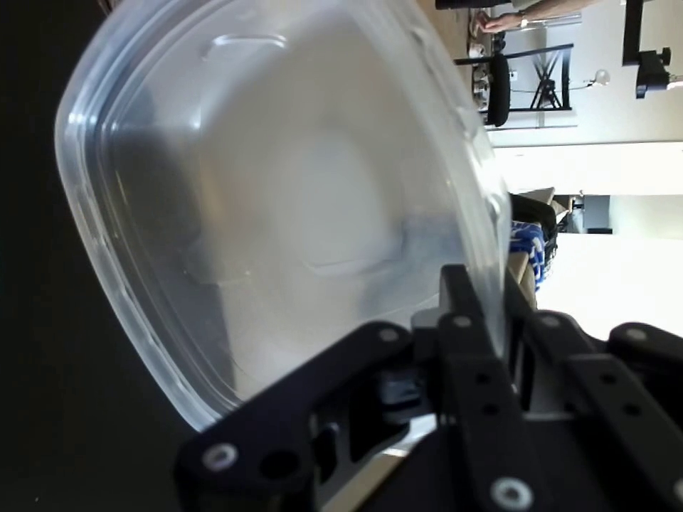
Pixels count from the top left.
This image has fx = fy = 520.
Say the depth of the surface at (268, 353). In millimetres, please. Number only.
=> 239
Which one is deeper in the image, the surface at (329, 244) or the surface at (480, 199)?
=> surface at (329, 244)
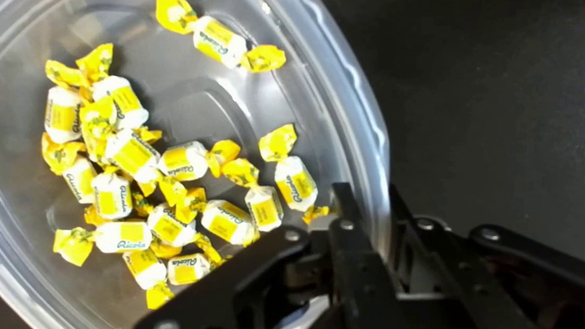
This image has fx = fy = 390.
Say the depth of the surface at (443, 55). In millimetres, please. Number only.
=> 204
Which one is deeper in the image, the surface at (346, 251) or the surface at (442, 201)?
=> surface at (442, 201)
